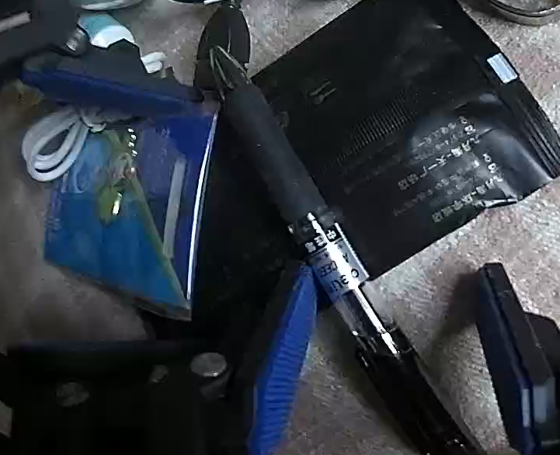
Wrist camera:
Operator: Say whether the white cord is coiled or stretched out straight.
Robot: Coiled in loops
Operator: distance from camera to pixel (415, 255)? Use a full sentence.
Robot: The z-distance from the camera to pixel (415, 255) is 130 millimeters.
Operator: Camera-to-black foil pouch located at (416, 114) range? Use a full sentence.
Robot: Seen from the camera, the black foil pouch located at (416, 114) lies at a depth of 125 millimeters.
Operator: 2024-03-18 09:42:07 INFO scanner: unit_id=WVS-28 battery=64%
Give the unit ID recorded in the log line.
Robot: WVS-28
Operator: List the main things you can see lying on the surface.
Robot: Pen, black pouch, blue packet, white cord
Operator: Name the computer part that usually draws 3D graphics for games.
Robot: The graphics card (GPU)
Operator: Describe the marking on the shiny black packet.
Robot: It has lines of small, pale printed characters.
